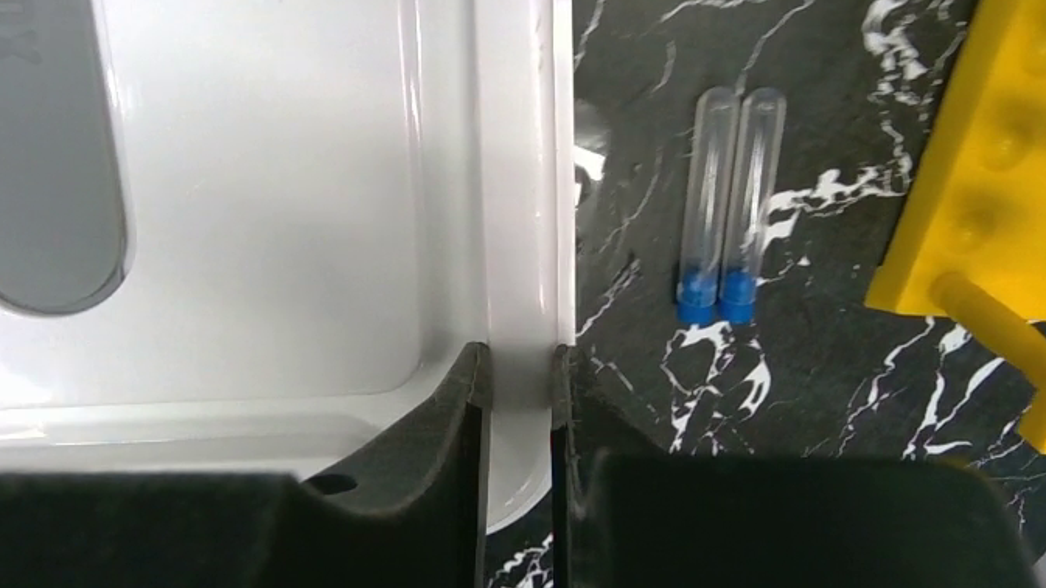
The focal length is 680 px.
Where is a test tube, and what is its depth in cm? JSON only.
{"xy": [763, 108], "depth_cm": 21.8}
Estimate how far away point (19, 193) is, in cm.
14.6
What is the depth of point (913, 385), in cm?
29.1
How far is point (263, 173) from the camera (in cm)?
14.7
